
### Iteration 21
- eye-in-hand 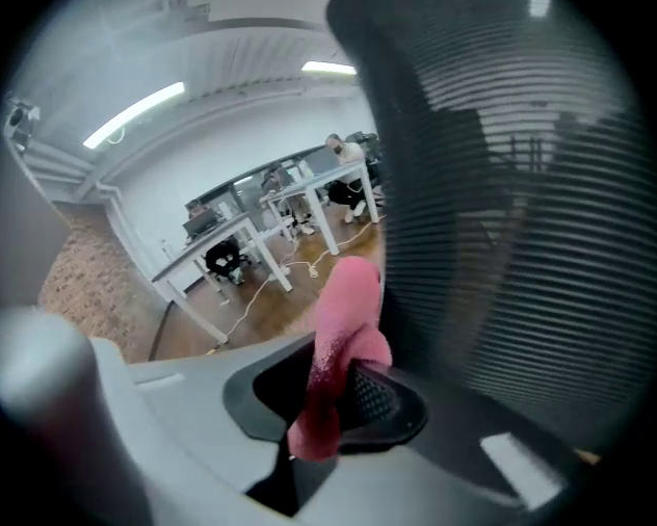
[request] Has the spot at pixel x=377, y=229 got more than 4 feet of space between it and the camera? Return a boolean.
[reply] True
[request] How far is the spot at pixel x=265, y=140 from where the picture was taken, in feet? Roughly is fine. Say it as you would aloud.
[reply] Eight feet.
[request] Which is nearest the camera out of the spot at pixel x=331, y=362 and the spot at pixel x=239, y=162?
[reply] The spot at pixel x=331, y=362.
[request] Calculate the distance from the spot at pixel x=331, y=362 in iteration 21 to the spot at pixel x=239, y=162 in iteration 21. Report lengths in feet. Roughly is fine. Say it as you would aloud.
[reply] Eleven feet.

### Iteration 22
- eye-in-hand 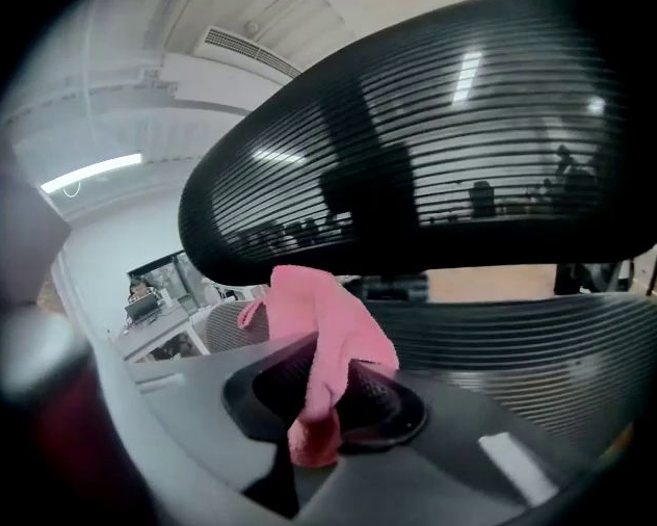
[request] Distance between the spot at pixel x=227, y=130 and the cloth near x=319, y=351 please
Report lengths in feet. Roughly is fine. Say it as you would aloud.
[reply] Ten feet.
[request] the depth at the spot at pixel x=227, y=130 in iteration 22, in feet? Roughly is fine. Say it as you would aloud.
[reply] Six feet.
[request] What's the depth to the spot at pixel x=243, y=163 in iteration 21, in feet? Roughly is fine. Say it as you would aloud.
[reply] Eight feet.
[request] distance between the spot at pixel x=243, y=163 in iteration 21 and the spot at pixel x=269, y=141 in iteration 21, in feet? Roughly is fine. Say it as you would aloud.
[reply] Two feet.
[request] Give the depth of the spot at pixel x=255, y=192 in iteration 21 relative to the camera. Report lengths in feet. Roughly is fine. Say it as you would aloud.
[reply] Nine feet.
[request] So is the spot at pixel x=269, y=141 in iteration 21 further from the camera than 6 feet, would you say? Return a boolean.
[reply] True
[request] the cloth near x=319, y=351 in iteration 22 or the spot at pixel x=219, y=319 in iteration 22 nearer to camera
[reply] The cloth near x=319, y=351 in iteration 22.
